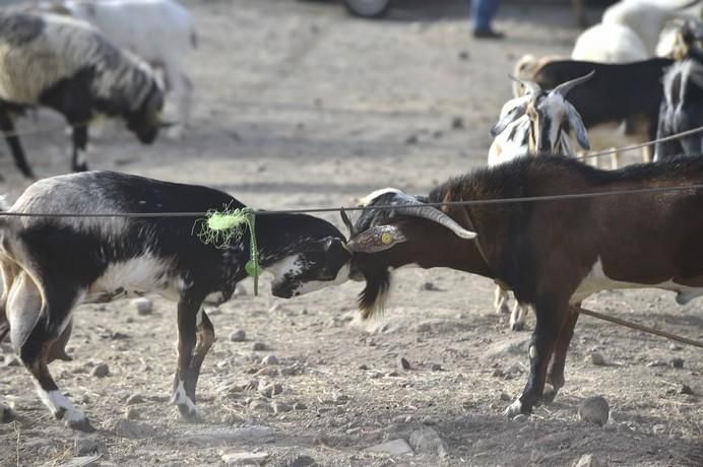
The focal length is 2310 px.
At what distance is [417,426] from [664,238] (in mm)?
1448

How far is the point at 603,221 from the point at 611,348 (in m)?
2.73

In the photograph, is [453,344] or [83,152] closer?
[453,344]

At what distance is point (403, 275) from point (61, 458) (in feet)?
23.1

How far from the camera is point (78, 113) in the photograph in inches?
907

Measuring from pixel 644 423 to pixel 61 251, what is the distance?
9.44 feet

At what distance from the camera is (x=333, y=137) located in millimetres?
26969

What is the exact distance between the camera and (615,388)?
1206 cm

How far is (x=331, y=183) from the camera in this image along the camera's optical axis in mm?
22437

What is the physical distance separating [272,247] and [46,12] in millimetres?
14499

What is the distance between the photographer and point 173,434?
10836mm

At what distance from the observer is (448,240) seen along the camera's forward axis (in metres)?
11.2

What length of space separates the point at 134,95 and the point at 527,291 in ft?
43.9

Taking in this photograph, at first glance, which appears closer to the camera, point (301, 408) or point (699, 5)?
point (301, 408)

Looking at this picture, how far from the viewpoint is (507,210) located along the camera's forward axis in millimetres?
10953

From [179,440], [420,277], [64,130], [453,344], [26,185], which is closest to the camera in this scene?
[179,440]

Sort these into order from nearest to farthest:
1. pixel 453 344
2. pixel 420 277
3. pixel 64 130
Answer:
pixel 453 344 < pixel 420 277 < pixel 64 130

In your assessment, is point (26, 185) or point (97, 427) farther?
point (26, 185)

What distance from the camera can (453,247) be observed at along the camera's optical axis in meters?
11.2

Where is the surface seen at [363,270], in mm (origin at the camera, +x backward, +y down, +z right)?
(-11453, 184, 58)

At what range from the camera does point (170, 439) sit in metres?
10.7

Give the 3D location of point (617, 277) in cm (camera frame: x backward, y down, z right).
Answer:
(-1095, 21, 126)

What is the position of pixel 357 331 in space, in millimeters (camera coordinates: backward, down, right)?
(-14148, 600, 34)
